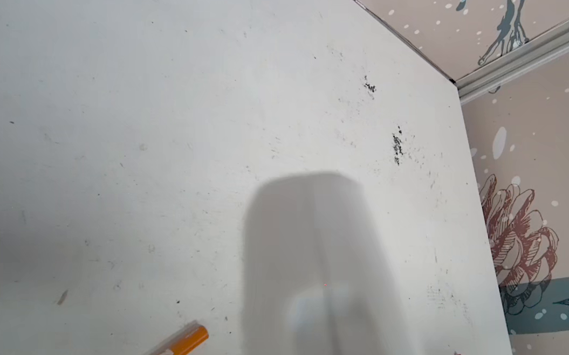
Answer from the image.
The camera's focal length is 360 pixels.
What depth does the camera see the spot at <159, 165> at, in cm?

approx. 29 centimeters

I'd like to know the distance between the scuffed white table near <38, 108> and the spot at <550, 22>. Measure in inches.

approx. 32 inches

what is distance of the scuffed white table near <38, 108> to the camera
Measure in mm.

approx. 251 millimeters

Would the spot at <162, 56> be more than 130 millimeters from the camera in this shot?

yes

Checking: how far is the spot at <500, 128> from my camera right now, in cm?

approx. 74 centimeters

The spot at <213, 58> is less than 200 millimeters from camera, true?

no

